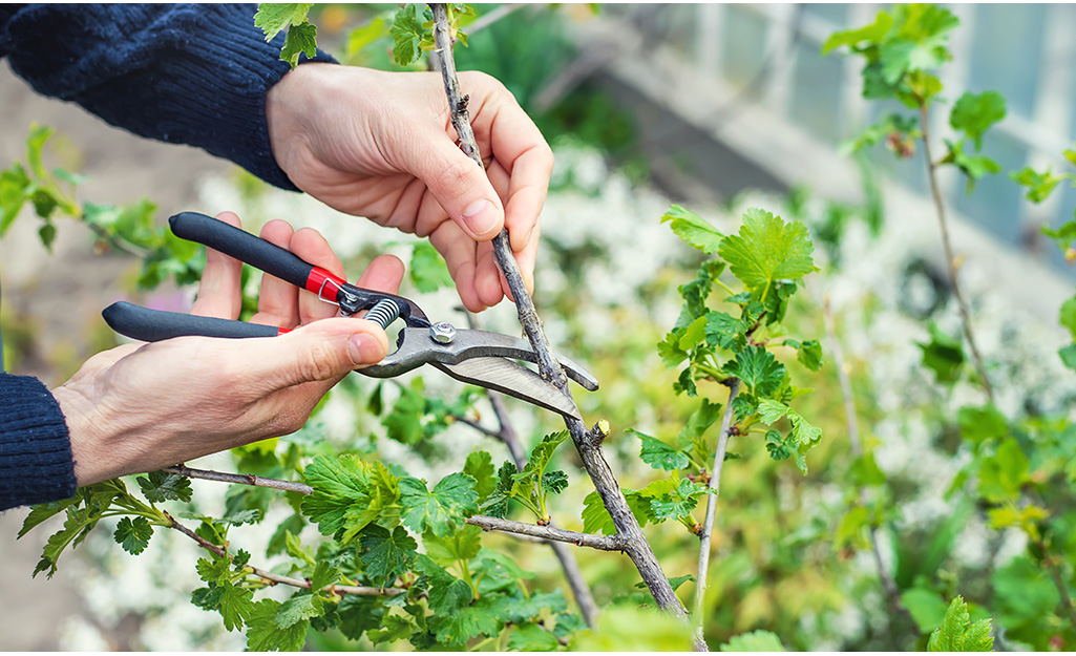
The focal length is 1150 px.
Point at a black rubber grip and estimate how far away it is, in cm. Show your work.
Position in the image: (174, 324)
Edges: (101, 314), (277, 332)
Apparent size = √((277 − 101)² + (332 − 314)²) = 177 px
True size ≈ 7.6 cm
Distance from the camera = focal length × true size / apparent size = 1150 × 7.6 / 177 = 49.4 cm
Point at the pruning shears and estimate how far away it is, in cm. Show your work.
Position in the image: (381, 307)
Edges: (110, 307), (596, 388)
Apparent size = √((596 − 110)² + (388 − 307)²) = 493 px
True size ≈ 21.7 cm
Distance from the camera = focal length × true size / apparent size = 1150 × 21.7 / 493 = 50.6 cm
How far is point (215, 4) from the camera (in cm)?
61.9
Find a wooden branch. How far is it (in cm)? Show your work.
Position in the image: (547, 356)
Edges: (435, 3), (676, 614)
Apparent size = √((676 − 435)² + (614 − 3)²) = 657 px
True size ≈ 25.6 cm
Distance from the camera = focal length × true size / apparent size = 1150 × 25.6 / 657 = 44.8 cm
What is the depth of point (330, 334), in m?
0.457
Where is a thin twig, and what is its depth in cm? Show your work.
Position in the image: (858, 451)
Edges: (825, 300), (915, 626)
Apparent size = √((915 − 825)² + (626 − 300)²) = 338 px
True size ≈ 19.6 cm
Distance from the camera = focal length × true size / apparent size = 1150 × 19.6 / 338 = 66.7 cm
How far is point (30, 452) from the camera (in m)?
0.452
